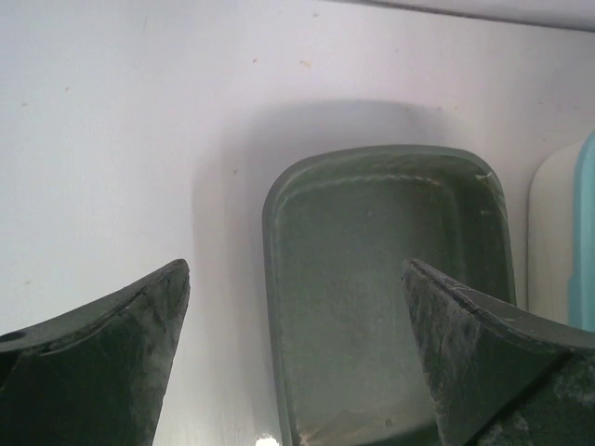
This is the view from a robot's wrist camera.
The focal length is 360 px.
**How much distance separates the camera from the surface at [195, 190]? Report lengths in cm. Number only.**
35.6

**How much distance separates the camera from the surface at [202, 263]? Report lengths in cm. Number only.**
35.6

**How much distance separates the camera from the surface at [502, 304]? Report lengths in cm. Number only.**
9.6

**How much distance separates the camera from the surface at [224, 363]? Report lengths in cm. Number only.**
36.0

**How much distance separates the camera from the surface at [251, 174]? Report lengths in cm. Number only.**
37.0

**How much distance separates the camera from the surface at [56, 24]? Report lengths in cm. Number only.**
32.7

